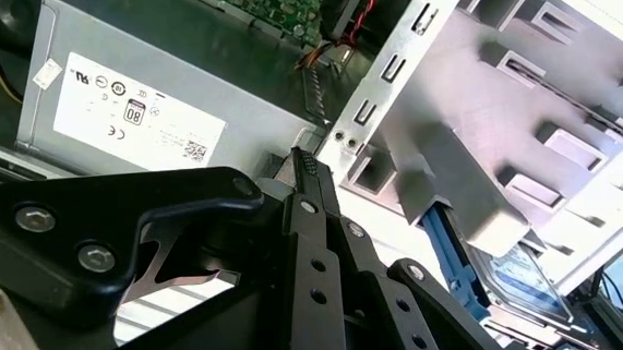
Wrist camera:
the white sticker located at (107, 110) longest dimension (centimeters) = 7.7
